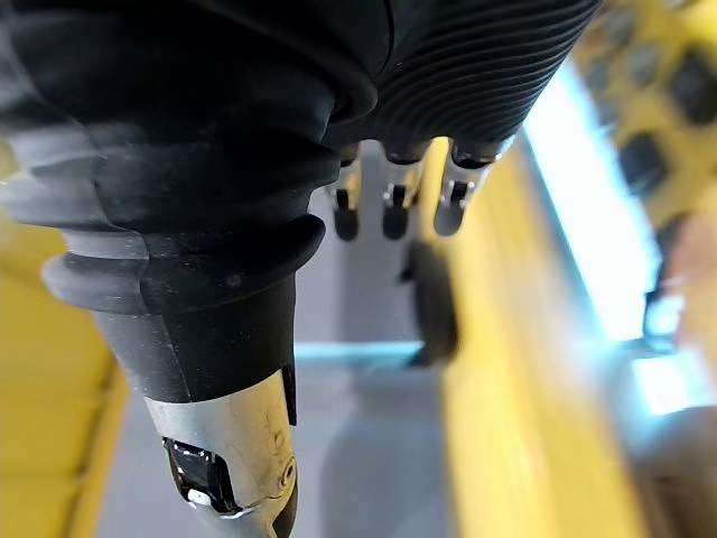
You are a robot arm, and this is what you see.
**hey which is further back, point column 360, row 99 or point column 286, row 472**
Point column 286, row 472

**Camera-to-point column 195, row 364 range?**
69mm

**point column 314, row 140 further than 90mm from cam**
No

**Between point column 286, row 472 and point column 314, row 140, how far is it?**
87mm

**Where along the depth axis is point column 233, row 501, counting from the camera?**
87mm

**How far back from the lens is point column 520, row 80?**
77mm

